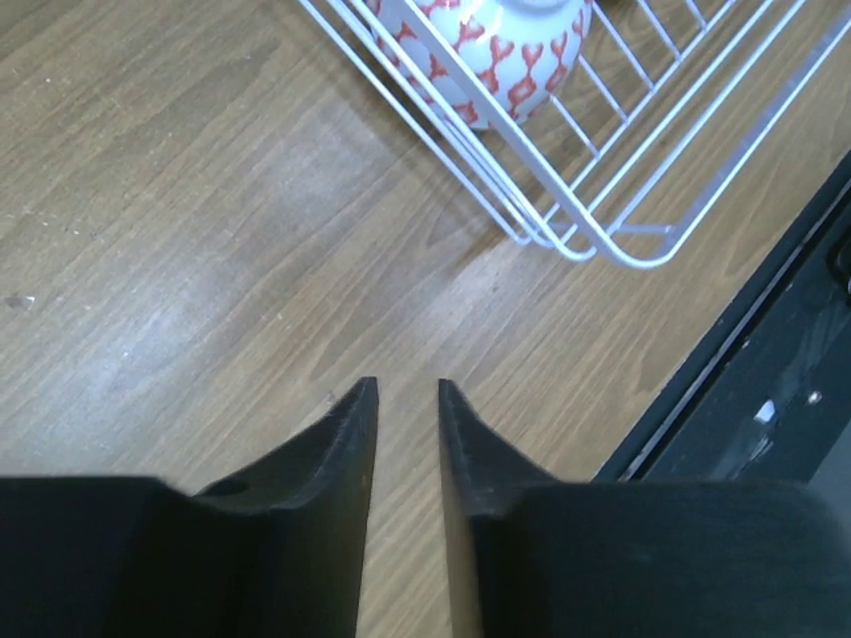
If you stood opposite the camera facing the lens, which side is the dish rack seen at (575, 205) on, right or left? left
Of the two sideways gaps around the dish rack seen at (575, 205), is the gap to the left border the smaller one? no
